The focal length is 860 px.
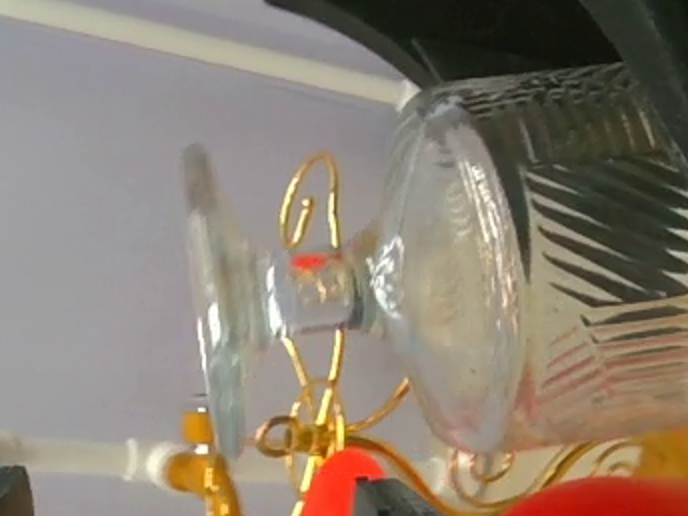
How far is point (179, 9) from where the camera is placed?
836 millimetres

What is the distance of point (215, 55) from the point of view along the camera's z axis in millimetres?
838

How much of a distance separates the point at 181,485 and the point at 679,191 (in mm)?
512

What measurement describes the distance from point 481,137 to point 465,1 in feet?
0.225

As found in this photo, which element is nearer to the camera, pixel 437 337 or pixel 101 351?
pixel 437 337

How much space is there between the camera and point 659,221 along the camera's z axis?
13.6 centimetres

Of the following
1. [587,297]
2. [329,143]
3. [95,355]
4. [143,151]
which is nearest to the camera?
[587,297]

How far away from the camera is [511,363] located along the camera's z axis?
0.447ft

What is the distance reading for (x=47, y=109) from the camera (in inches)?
31.80

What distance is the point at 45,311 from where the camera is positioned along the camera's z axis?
28.81 inches

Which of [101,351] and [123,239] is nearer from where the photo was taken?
[101,351]

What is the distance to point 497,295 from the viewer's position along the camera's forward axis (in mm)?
135

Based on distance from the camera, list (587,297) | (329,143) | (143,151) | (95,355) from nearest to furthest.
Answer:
1. (587,297)
2. (95,355)
3. (143,151)
4. (329,143)

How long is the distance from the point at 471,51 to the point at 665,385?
87mm

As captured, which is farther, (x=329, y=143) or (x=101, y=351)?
(x=329, y=143)

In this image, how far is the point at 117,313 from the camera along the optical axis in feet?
2.512

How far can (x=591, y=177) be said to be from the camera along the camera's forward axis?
0.448ft

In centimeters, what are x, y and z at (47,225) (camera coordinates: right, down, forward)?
(-27.1, -3.1, 76.4)

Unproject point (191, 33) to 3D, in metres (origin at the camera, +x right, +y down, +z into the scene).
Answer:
(-0.148, -0.213, 0.833)

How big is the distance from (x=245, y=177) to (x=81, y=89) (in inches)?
7.25

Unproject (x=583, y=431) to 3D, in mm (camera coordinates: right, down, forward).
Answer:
(40, 29, 149)
